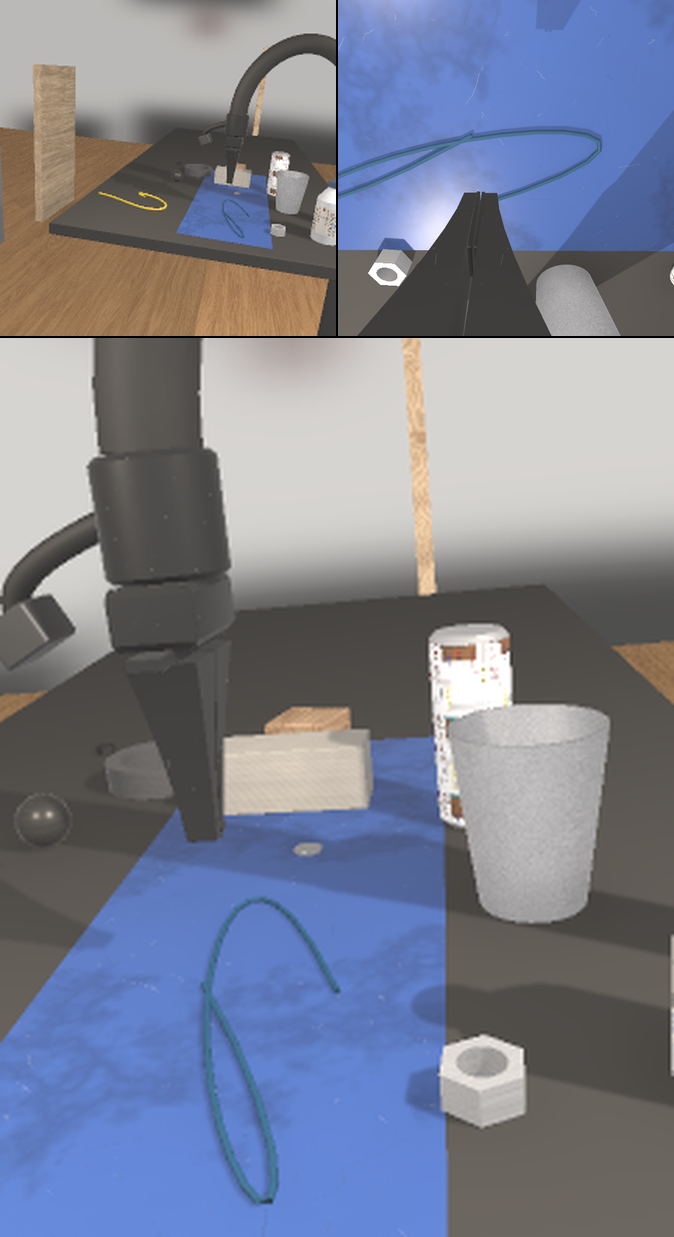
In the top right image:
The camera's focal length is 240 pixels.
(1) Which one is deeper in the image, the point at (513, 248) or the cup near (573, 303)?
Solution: point at (513, 248)
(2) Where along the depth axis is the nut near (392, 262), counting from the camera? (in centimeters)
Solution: 22.5
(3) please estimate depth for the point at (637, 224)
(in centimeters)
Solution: 21.8
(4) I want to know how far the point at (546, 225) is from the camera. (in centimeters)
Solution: 22.1
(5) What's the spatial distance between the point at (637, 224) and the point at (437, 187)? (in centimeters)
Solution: 18.4
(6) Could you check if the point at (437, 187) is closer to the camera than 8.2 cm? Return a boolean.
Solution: false
